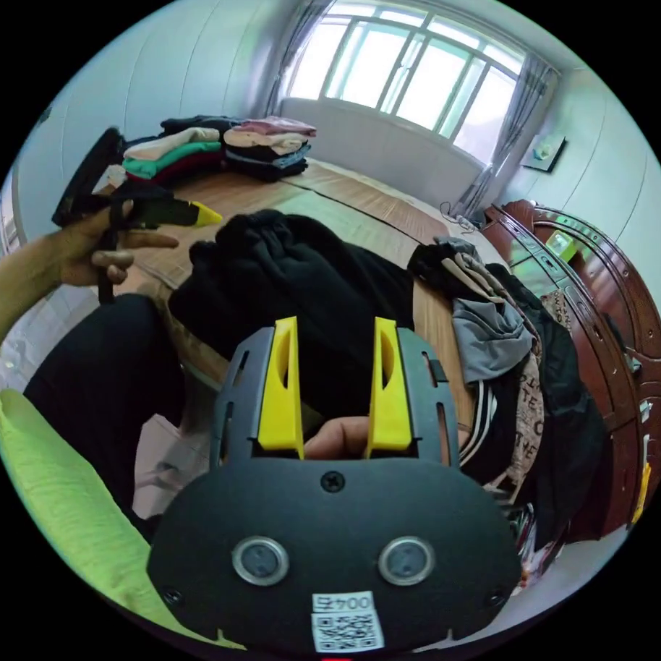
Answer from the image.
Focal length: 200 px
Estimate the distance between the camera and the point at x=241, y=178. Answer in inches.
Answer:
30.9 inches
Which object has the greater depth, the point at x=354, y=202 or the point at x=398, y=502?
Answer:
The point at x=354, y=202
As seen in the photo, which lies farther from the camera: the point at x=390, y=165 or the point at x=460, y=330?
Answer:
The point at x=390, y=165
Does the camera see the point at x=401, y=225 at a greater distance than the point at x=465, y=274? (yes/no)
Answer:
Yes
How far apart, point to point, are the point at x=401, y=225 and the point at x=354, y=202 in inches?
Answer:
10.2 inches
